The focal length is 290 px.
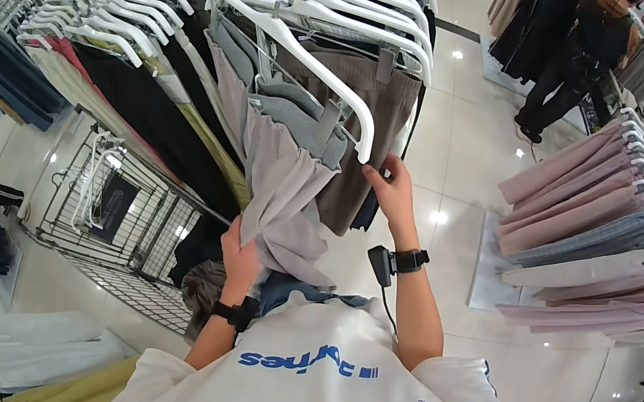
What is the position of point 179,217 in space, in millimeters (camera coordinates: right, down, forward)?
(-579, 77, 1073)

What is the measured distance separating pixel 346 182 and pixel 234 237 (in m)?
0.34

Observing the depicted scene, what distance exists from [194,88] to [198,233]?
61.1 cm

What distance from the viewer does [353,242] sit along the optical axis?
120.7 centimetres

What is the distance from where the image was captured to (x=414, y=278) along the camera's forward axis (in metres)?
0.44

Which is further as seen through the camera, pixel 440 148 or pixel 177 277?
pixel 440 148

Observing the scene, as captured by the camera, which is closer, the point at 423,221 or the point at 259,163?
the point at 259,163

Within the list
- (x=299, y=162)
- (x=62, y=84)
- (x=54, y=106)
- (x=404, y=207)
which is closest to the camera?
(x=299, y=162)

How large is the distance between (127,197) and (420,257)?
1.01 meters

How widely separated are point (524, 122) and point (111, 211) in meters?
2.28

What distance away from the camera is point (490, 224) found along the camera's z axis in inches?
56.94

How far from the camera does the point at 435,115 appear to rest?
164.3 cm

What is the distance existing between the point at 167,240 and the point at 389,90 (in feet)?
3.42

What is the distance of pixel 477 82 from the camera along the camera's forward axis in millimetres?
1711

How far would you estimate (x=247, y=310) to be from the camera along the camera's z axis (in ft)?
1.60

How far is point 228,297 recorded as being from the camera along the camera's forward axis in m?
0.46

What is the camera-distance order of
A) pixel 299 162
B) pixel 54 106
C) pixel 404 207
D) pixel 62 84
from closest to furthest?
pixel 299 162
pixel 404 207
pixel 62 84
pixel 54 106

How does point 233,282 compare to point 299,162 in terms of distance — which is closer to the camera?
point 299,162

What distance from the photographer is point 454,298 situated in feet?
4.60

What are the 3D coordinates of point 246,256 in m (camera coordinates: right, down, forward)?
(-0.121, 0.093, 0.454)

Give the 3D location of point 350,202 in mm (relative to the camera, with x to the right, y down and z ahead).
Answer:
(77, 4, 783)

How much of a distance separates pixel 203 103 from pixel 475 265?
5.024 feet

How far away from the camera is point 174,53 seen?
423mm
